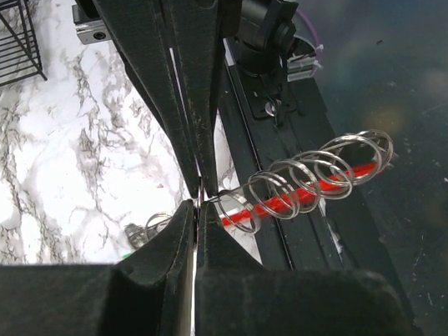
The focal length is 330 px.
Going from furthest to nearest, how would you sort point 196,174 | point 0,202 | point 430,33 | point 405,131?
point 430,33 → point 405,131 → point 0,202 → point 196,174

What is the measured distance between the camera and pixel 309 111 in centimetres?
50.7

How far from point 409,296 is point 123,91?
19.37 inches

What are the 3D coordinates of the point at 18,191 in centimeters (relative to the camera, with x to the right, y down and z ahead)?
(-29.0, 3.4, 44.6)

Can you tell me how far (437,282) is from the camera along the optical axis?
0.416 metres

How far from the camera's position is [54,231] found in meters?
0.427

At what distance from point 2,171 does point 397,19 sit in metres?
0.695

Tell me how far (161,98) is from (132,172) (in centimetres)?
36.3

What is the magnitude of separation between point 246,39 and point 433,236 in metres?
0.360

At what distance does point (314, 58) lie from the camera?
1.772 feet

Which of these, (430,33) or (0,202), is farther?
(430,33)

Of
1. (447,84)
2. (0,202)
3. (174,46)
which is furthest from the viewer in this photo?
(447,84)

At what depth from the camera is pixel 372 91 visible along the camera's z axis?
0.525 m

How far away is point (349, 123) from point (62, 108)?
1.457 ft

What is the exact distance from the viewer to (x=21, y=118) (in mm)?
491

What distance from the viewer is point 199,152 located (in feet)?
0.426

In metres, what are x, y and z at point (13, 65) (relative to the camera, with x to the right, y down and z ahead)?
(-0.350, -0.171, 0.526)

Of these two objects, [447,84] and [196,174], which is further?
[447,84]

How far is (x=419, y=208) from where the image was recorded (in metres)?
0.453

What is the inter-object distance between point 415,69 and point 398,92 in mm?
58

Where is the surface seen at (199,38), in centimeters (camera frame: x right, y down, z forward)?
(-0.8, -4.3, 10.9)

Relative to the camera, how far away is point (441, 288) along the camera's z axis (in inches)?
16.27

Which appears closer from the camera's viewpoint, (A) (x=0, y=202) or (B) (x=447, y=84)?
(A) (x=0, y=202)
